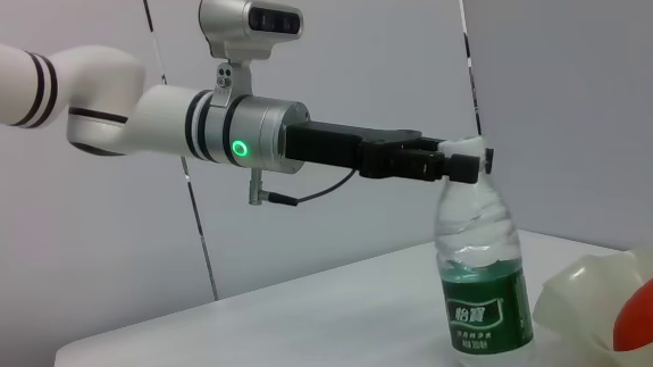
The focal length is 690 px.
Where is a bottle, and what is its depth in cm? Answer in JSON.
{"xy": [476, 233], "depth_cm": 47.4}
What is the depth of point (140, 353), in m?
0.72
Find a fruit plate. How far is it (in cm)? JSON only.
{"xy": [579, 306], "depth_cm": 53.6}
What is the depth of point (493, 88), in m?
0.91
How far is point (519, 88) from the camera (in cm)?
86.1
